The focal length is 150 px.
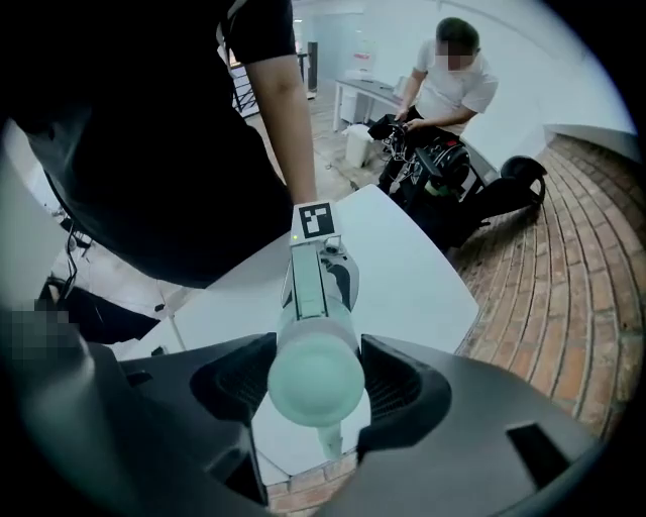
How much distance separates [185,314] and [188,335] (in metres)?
0.061

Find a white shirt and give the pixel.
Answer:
(448, 81)

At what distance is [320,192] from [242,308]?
138.0cm

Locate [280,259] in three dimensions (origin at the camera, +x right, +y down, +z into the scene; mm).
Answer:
(-105, -9, 405)

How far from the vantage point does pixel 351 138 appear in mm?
1329

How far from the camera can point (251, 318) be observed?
35.1cm

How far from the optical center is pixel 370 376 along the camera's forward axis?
0.240 feet

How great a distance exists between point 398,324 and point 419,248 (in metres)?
0.241

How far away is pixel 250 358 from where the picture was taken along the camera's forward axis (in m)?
0.067

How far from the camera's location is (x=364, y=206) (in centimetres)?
46.8

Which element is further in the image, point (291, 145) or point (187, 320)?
point (187, 320)

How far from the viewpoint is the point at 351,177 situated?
1.524 m

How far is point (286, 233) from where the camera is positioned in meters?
0.437

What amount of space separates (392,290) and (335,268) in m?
0.207

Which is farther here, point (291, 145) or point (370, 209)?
point (370, 209)

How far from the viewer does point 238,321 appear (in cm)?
34.7

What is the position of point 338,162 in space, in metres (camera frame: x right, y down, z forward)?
(0.233, -1.186, 1.605)

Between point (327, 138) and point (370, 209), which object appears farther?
point (327, 138)
